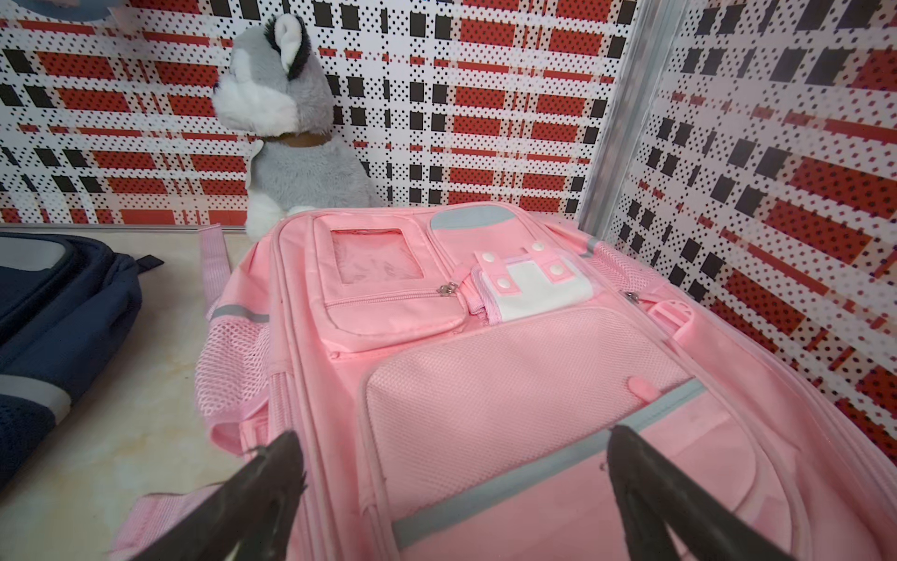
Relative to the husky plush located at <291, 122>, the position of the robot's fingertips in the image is lower.
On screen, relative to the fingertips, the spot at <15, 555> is lower.
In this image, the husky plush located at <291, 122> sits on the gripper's left.
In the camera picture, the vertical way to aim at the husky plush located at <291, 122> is up.
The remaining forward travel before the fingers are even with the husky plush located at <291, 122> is 30.5 cm.
